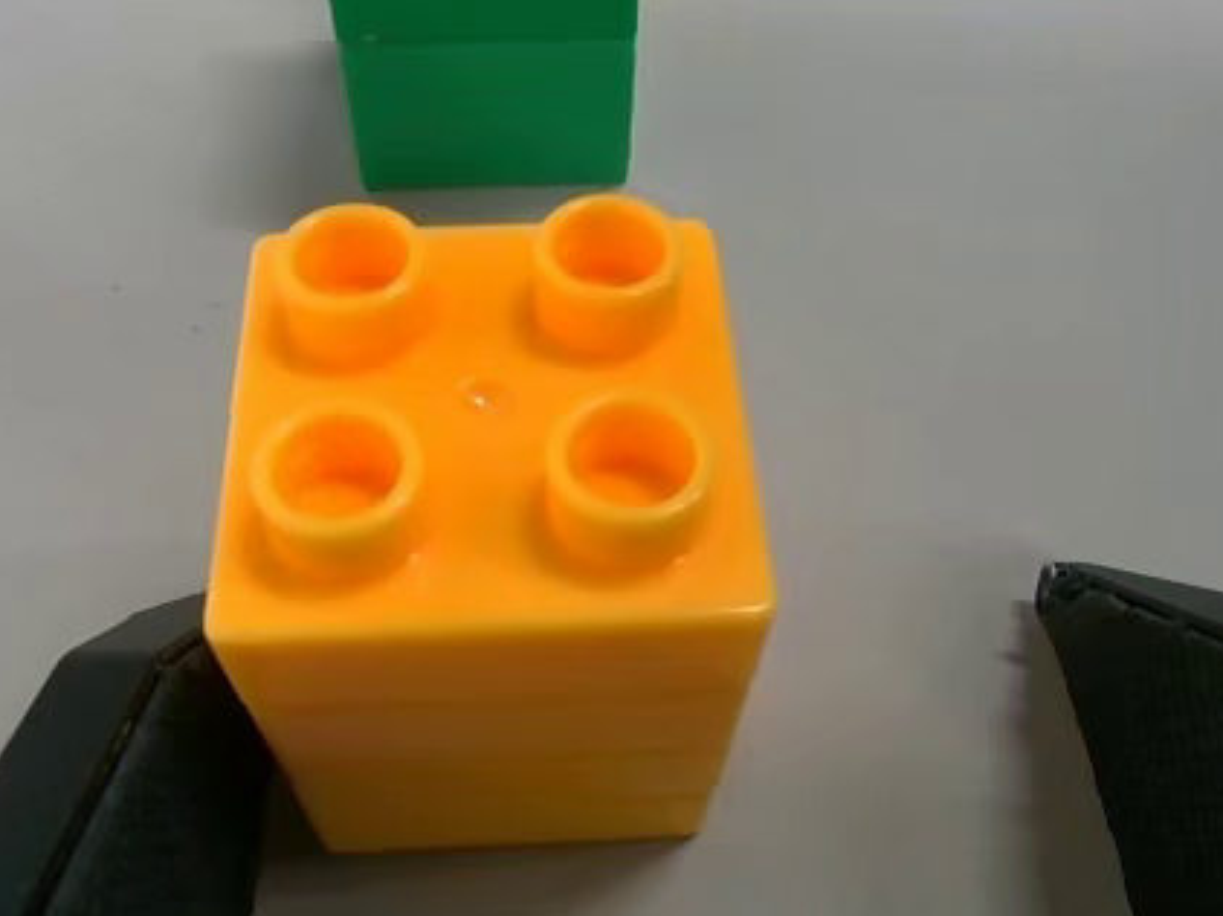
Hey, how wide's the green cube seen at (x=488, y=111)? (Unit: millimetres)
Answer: About 15 mm
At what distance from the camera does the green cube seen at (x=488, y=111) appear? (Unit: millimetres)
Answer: About 119 mm
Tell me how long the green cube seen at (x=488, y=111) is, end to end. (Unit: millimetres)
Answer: About 29 mm
